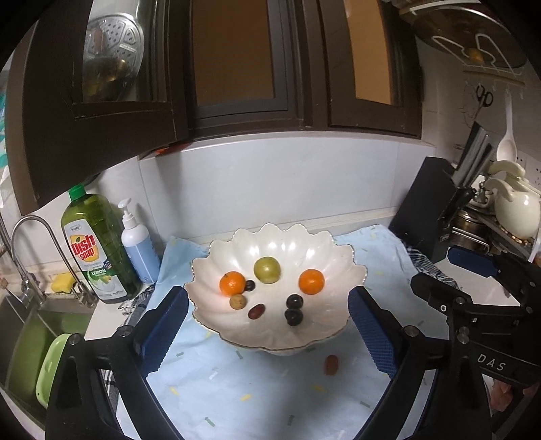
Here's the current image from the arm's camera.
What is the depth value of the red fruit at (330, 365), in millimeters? Approximately 226 mm.
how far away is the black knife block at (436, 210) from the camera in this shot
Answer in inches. Approximately 12.9 in.
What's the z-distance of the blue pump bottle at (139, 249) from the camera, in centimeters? Approximately 34.0 cm.
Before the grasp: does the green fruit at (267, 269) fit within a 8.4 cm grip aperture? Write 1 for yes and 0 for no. 1
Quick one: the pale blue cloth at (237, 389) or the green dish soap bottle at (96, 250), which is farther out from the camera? The green dish soap bottle.
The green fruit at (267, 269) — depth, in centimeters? Approximately 35.6 cm.
